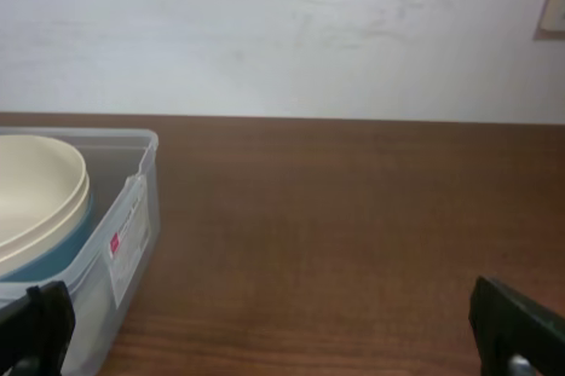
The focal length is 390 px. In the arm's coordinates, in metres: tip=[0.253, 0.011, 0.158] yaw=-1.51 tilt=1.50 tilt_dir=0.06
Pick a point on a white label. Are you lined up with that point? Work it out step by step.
White label: pixel (124, 249)
Spot straight below the gripper: below the picture
Error right in the picture ≈ -0.098 m
Error up in the picture ≈ 0.142 m
Picture right, in the arm's axes = (cos(yaw), sin(yaw)) = (cos(-1.51), sin(-1.51)) = (0.061, -0.998)
Picture up, in the arm's axes = (-sin(yaw), cos(yaw)) = (0.998, 0.061)
Move = error right × picture right + error up × picture up = -0.098 × (0.061, -0.998) + 0.142 × (0.998, 0.061) = (0.136, 0.106) m
New position = tip + move = (0.253, 0.011) + (0.136, 0.106) = (0.389, 0.117) m
Length of the move = √(0.136² + 0.106²) = 0.172 m
Lined up (within 0.02 m)? 0.172 ≥ 0.02, so no
